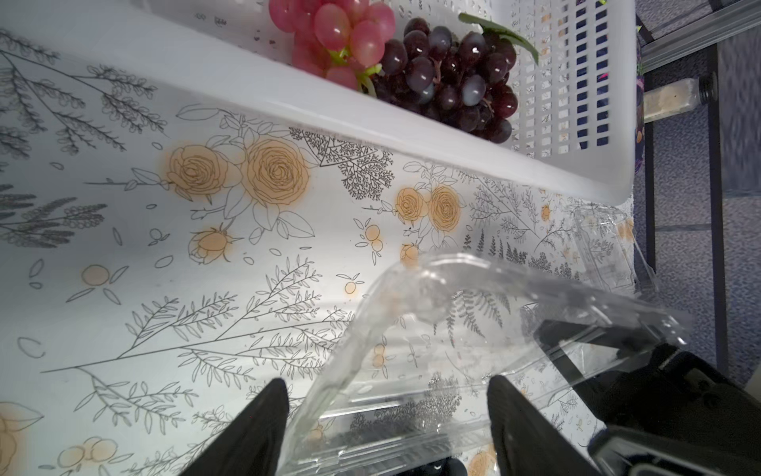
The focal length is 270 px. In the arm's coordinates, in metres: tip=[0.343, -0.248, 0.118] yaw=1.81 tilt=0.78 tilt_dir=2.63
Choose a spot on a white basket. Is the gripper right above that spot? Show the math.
White basket: at (566, 152)
Going straight down, the gripper lands at: (302, 328)
Gap right in the picture ≈ 0.213 m
Gap up in the picture ≈ 0.130 m
Picture right, in the arm's axes = (cos(yaw), sin(yaw)) = (cos(1.81), sin(1.81)) = (-0.237, 0.972)
Picture up, in the arm's axes = (-sin(yaw), cos(yaw)) = (-0.972, -0.237)
Move = gap right × picture right + gap up × picture up = 0.213 × (-0.237, 0.972) + 0.130 × (-0.972, -0.237) = (-0.177, 0.176) m
Target = tip + move = (0.343, -0.248) + (-0.177, 0.176) = (0.166, -0.072) m
Length of the move = √((-0.177)² + 0.176²) = 0.250 m
Lined up (within 0.02 m)? 0.250 ≥ 0.02, so no
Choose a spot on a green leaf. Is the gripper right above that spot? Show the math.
Green leaf: at (490, 27)
Going straight down, the gripper lands at: (302, 328)
Gap right in the picture ≈ 0.118 m
Gap up in the picture ≈ 0.204 m
Picture right, in the arm's axes = (cos(yaw), sin(yaw)) = (cos(1.81), sin(1.81)) = (-0.237, 0.972)
Picture up, in the arm's axes = (-sin(yaw), cos(yaw)) = (-0.972, -0.237)
Move = gap right × picture right + gap up × picture up = 0.118 × (-0.237, 0.972) + 0.204 × (-0.972, -0.237) = (-0.226, 0.066) m
Target = tip + move = (0.343, -0.248) + (-0.226, 0.066) = (0.117, -0.182) m
Length of the move = √((-0.226)² + 0.066²) = 0.235 m
Lined up (within 0.02 m)? 0.235 ≥ 0.02, so no
